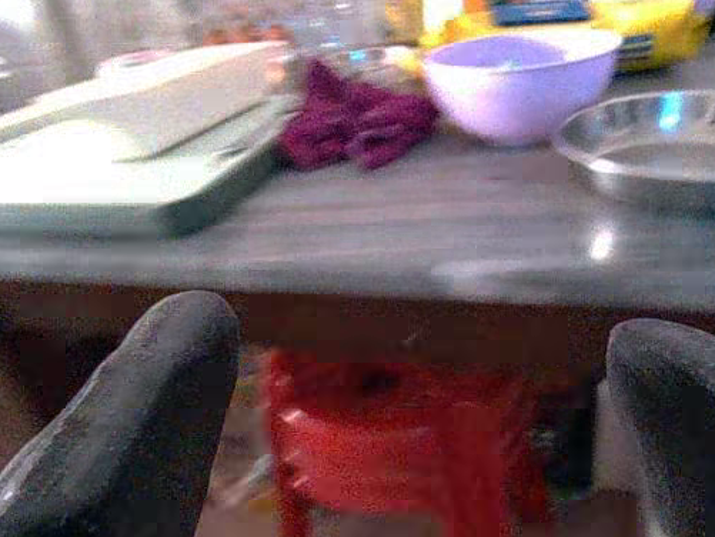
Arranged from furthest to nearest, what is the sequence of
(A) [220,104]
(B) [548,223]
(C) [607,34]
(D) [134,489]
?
1. (A) [220,104]
2. (C) [607,34]
3. (B) [548,223]
4. (D) [134,489]

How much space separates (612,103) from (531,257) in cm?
15.5

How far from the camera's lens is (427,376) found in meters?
0.589

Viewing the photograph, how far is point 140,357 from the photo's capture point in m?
0.075

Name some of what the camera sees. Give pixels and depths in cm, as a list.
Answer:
- red stool (400, 452): 54.9 cm

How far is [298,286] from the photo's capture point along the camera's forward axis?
320 millimetres

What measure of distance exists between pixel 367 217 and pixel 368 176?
0.066 metres

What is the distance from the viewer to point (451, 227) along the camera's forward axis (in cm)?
31.7

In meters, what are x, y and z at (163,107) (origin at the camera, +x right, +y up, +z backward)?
(-0.145, 0.121, -0.449)

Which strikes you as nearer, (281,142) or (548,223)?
(548,223)

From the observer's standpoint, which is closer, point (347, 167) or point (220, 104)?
point (347, 167)

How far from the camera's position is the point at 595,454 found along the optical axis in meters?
0.911

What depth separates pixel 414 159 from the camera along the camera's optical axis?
41.9cm

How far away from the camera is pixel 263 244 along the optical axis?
0.341 meters

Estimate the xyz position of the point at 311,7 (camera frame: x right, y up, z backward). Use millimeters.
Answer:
(-66, 384, -870)

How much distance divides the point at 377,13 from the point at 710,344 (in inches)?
32.84

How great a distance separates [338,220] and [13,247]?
0.227 meters

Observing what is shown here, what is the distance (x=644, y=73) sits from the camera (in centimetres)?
52.3
